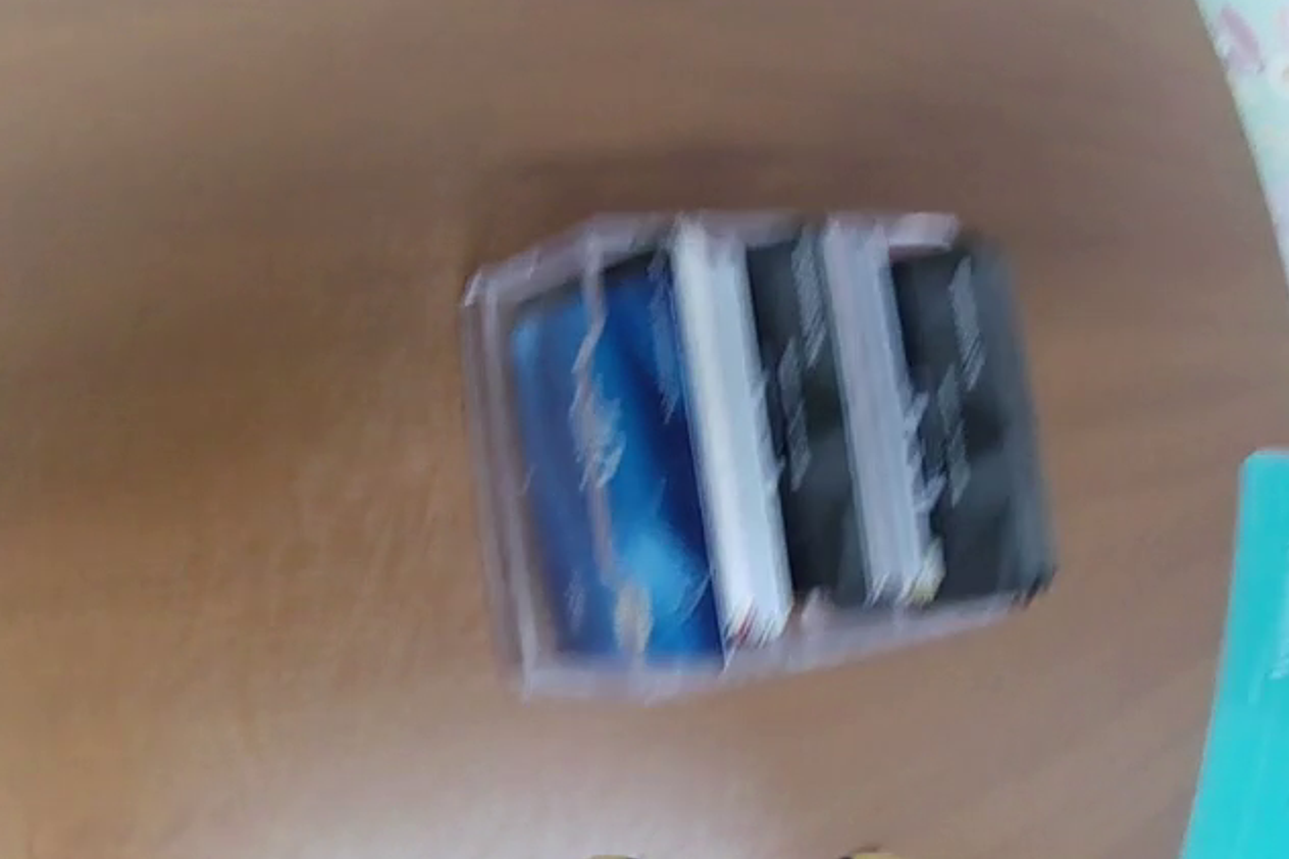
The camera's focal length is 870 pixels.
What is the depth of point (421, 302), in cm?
20.6
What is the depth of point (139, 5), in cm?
17.0
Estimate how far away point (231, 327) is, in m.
0.180
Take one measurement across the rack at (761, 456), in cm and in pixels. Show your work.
True span ≈ 13.9 cm
Opposite edges: (475, 481), (1029, 396)
Span in pixels = √((1029 − 475)² + (481 − 396)²) = 560 px
